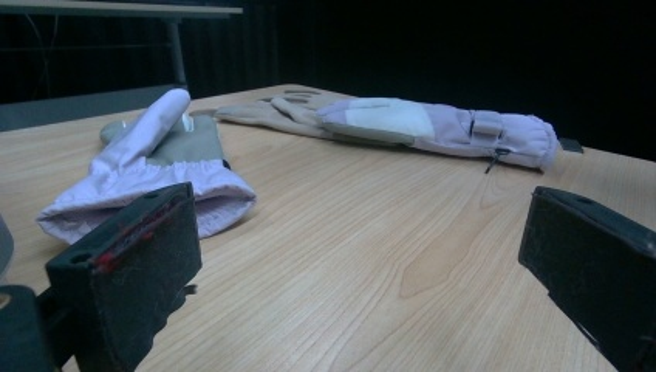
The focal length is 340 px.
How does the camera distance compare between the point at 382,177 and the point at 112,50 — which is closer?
the point at 382,177

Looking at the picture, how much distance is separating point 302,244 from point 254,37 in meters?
1.742

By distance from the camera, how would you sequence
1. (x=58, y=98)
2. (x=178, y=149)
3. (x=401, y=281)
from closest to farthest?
(x=401, y=281)
(x=178, y=149)
(x=58, y=98)

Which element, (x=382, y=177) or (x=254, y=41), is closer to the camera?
(x=382, y=177)

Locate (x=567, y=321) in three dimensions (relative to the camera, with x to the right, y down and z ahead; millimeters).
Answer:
(122, 69, 170)

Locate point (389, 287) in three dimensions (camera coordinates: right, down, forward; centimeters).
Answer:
(3.4, 5.6, 18.7)

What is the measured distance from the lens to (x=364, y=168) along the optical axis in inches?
13.03

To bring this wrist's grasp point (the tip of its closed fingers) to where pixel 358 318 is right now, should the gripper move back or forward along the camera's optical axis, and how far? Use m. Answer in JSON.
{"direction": "forward", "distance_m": 0.053}

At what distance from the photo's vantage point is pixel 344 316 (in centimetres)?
16.8

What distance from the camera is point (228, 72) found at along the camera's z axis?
5.945 ft

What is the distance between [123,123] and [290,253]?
27.6 centimetres

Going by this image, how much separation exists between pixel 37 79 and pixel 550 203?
5.852ft

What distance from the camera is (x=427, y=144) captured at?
0.356 m

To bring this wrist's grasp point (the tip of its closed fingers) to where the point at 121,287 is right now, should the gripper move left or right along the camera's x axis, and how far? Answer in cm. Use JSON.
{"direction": "left", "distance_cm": 4.8}

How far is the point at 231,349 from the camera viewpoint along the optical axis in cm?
14.9

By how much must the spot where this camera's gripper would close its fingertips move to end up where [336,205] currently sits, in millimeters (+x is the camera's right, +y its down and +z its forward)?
(-3, 7, 151)

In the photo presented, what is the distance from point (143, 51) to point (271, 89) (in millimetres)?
1307

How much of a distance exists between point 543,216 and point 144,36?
1.890m

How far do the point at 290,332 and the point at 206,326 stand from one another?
0.131ft

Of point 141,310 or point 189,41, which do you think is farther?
point 189,41

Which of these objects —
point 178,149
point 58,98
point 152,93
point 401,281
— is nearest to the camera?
point 401,281

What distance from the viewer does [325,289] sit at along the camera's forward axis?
18.4cm

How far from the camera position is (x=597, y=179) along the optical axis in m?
0.328

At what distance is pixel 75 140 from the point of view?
0.374 metres

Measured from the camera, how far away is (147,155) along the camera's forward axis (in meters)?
0.267

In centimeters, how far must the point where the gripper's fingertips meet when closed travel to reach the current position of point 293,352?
7.9

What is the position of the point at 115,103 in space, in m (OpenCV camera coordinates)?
(-0.980, -0.383, 1.533)
